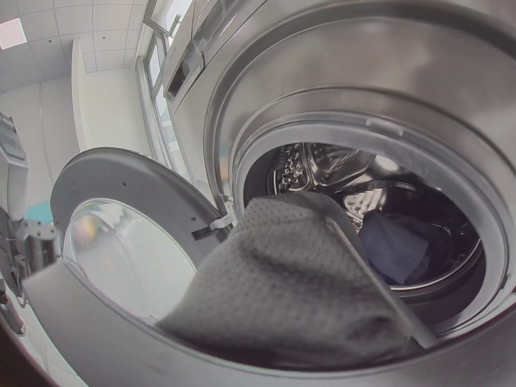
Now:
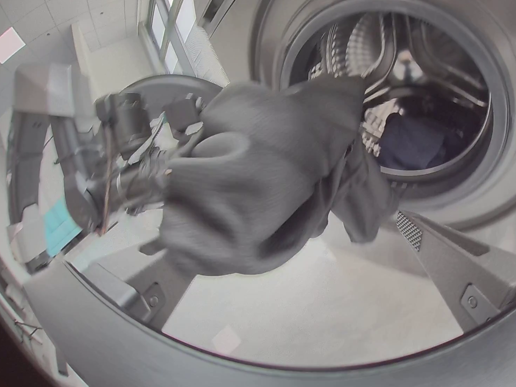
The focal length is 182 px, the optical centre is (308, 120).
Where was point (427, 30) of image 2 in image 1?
hidden
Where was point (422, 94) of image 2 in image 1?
[407, 186]
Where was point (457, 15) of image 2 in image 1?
[460, 167]
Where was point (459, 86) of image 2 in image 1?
hidden
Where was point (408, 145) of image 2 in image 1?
[386, 253]
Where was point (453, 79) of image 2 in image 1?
hidden
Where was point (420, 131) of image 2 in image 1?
[401, 237]
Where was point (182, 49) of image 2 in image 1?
hidden
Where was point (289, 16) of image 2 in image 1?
[243, 121]
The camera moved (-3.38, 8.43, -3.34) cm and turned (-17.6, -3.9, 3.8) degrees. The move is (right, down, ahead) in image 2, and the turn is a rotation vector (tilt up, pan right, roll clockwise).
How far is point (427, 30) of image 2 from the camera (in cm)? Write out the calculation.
Same point in image 1: hidden, so can't triangulate
Depth ≈ 34.0 cm
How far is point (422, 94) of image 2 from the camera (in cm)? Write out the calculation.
Same point in image 1: (407, 186)
Lens distortion: too large to triangulate
Depth ≈ 42.3 cm
